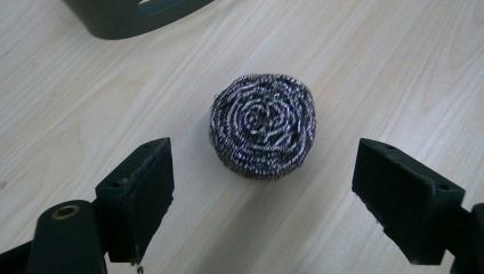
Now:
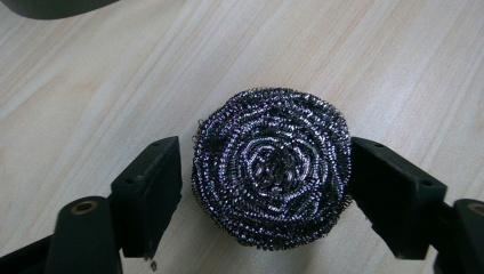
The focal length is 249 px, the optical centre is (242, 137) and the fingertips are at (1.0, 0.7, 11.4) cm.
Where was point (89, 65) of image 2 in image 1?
[140, 68]
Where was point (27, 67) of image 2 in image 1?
[99, 70]
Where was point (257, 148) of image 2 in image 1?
[251, 106]
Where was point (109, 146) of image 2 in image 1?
[151, 122]
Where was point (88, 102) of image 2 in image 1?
[138, 92]
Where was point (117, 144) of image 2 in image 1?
[156, 120]
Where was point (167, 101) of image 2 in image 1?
[193, 91]
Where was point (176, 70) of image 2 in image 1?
[200, 70]
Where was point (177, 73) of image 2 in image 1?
[201, 73]
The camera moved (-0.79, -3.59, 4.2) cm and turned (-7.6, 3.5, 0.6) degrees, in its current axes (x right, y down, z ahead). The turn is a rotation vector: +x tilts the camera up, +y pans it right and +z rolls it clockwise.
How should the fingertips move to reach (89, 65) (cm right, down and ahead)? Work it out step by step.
In image 1: (140, 68)
Lens distortion: small
With the camera's turn undone = (140, 68) rotated by (7.6, -3.5, -0.6) degrees = (115, 30)
Parallax in y = 30 - 65 = -35 px
Pixels from centre = 30 - 137 = -107 px
Depth = (focal length * move down - pixels from centre * move ahead) / parallax = (249 * (-3.59) - (-107) * 4.2) / (-35) = (-893.91 - (-449.4)) / (-35) = -444.51 / (-35) = 12.7 cm
Right of the camera = (x - centre x) * depth / focal length = (89 - 242) * 12.7 / 249 = -7.8 cm
Down from the camera = (y - centre y) * depth / focal length = (65 - 137) * 12.7 / 249 = -3.7 cm
Offset = (right, down, depth) - fingertips = (-7.8, -3.7, 12.7) - (1.0, 0.7, 11.4) = (-8.8, -4.4, 1.3) cm
Between the fingers? no
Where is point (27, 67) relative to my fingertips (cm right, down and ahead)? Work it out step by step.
In image 1: (99, 70)
Lens distortion: small
With the camera's turn undone = (99, 70) rotated by (7.6, -3.5, -0.6) degrees = (70, 31)
Parallax in x = 70 - 27 = 43 px
Pixels from centre = 70 - 242 = -172 px
Depth = (focal length * move right - pixels from centre * move ahead) / parallax = (249 * (-0.79) - (-172) * 4.2) / 43 = (-196.71 - (-722.4)) / 43 = 525.69 / 43 = 12.2 cm
Right of the camera = (x - centre x) * depth / focal length = (27 - 242) * 12.2 / 249 = -10.5 cm
Down from the camera = (y - centre y) * depth / focal length = (67 - 137) * 12.2 / 249 = -3.4 cm
Offset = (right, down, depth) - fingertips = (-10.5, -3.4, 12.2) - (1.0, 0.7, 11.4) = (-11.5, -4.1, 0.8) cm
Between the fingers? no
